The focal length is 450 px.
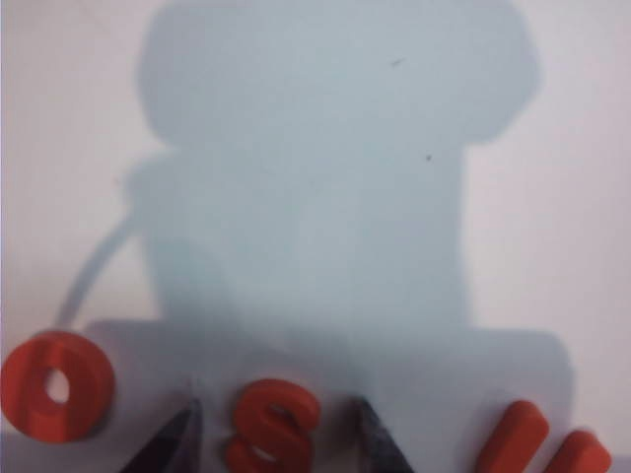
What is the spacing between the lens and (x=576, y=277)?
94mm

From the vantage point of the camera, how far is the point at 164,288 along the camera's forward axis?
98 millimetres

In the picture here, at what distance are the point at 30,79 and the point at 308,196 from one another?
63 mm

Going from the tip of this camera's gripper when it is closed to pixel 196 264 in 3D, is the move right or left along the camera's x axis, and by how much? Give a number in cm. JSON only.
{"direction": "left", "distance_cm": 1.8}

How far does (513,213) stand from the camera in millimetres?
93

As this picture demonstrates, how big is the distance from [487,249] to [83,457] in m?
0.103

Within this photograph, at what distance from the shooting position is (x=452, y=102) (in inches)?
3.56

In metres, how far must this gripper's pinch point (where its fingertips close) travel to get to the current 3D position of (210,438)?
0.020

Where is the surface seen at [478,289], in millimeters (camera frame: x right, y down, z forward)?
(33, 11, 95)

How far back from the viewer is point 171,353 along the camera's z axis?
0.100 m

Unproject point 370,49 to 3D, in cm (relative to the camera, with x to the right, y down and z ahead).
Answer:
(1.0, -3.7, 9.0)

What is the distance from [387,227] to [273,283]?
27 mm

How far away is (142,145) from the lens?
95 mm

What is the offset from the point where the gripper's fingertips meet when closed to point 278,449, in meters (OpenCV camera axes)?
(0.000, 0.009, 0.001)

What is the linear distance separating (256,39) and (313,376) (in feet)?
0.237

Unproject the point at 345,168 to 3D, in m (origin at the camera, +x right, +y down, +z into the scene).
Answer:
(0.005, -0.014, 0.093)

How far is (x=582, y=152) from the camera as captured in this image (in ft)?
0.297

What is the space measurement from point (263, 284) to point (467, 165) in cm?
5.0

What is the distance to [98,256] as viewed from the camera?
98 mm

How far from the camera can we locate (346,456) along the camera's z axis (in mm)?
101
